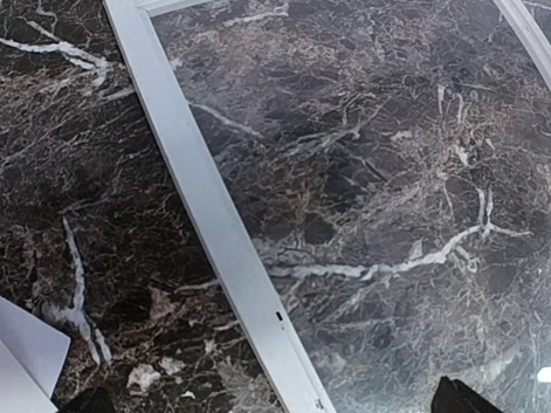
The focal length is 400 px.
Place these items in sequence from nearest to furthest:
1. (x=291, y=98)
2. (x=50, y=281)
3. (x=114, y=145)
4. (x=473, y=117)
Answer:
1. (x=50, y=281)
2. (x=114, y=145)
3. (x=291, y=98)
4. (x=473, y=117)

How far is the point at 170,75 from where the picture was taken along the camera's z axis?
0.189 metres

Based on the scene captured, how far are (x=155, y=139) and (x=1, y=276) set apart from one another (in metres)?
0.102

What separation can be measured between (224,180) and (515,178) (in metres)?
0.200

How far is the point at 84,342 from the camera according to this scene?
162 mm

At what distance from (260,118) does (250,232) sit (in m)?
0.061

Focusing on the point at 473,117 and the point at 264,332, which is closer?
the point at 264,332

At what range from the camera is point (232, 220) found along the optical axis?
0.584 ft

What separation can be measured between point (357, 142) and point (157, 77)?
113 millimetres

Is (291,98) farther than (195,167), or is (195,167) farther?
(291,98)

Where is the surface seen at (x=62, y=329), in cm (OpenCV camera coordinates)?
(-9.7, 5.7, 16.1)

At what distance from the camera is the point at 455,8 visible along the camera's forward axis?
27.5 cm

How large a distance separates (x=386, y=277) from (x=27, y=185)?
190 mm

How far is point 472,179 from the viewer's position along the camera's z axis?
236 millimetres

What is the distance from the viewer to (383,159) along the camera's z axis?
0.222 m

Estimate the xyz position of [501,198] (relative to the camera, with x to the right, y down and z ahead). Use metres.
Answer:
(0.150, -0.005, 0.239)

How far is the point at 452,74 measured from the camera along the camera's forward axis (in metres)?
0.254

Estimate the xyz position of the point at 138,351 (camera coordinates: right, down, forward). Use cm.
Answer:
(-6.2, 6.6, 16.8)

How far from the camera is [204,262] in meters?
0.185

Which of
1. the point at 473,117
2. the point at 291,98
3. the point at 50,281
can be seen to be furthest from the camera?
the point at 473,117

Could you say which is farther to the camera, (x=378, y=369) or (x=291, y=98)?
(x=291, y=98)

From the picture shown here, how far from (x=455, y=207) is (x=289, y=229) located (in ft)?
0.350

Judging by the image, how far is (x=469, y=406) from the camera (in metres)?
0.075
